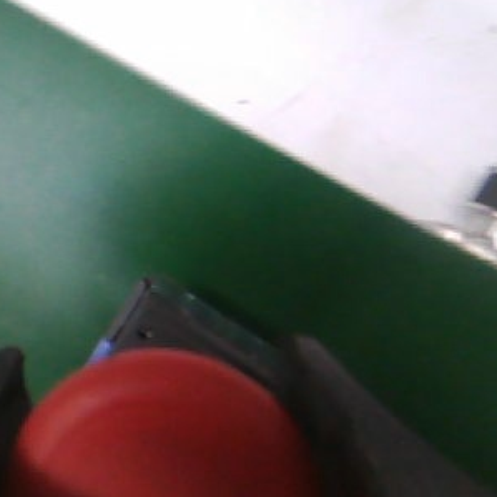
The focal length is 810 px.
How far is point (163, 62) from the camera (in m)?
0.256
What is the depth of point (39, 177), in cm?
19.2
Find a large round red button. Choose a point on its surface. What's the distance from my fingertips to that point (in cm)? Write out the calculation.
Where the fingertips would meet: at (161, 407), depth ≈ 11.7 cm
Large round red button: at (163, 479), depth ≈ 8.9 cm
Forward = object depth − fingertip depth = 8.9 − 11.7 = -2.8 cm
Right of the fingertips ≈ 0.0 cm
Down from the fingertips ≈ 0.0 cm
Straight-line distance = √(forward² + right² + down²) = √((-2.8)² + 0.0² + 0.0²) = 2.8 cm
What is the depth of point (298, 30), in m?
0.256
